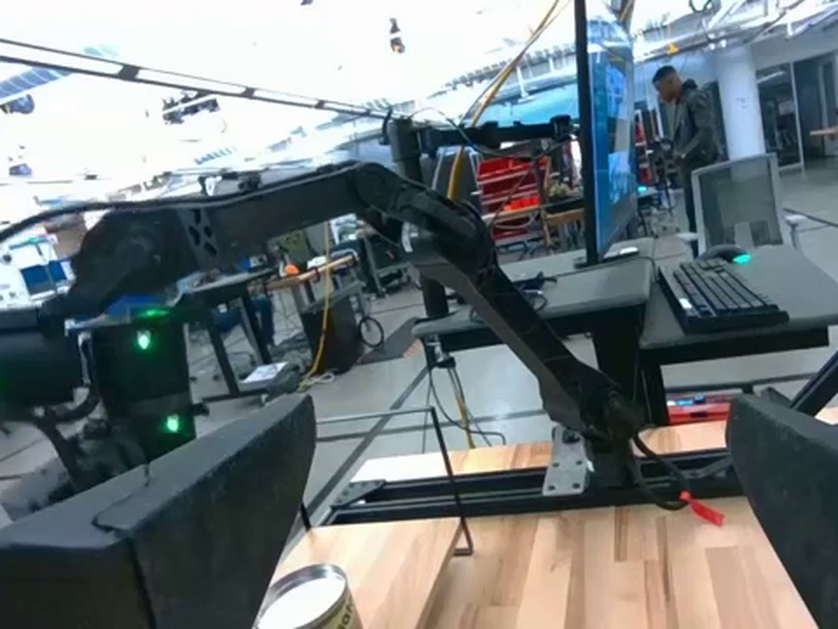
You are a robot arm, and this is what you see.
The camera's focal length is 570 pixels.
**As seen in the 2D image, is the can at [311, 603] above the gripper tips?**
No.

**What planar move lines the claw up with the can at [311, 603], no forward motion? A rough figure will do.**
The planar move that aligns the end effector with the can at [311, 603] is 12 centimetres to the left and 26 centimetres down.

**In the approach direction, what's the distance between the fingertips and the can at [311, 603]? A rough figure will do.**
Depth-wise, along the approach, the can at [311, 603] lies in front of the fingers by 20 centimetres.

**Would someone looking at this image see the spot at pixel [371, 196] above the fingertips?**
Yes.

